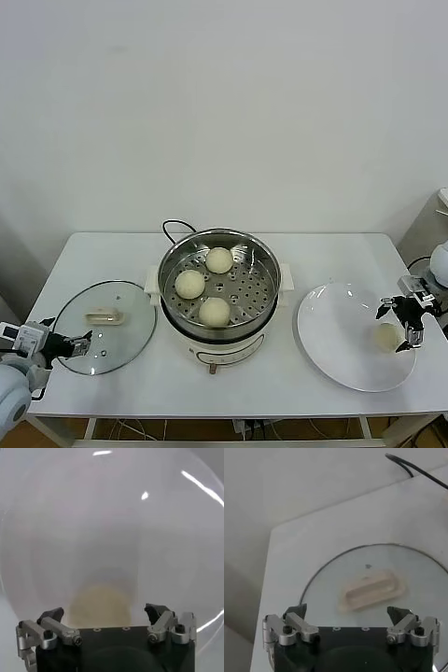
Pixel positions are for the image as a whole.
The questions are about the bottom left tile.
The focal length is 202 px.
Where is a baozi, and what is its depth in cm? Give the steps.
Position in the image: (100, 606)
Edge pixels: (70, 606), (130, 606)
Span in the image = 130 - 70 = 60 px
Real span ≈ 7.5 cm
Distance = focal length · real span / span in the image = 202 · 7.5 / 60 = 25.2 cm
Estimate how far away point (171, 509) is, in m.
0.27
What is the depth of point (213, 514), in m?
0.27
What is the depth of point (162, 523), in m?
0.27
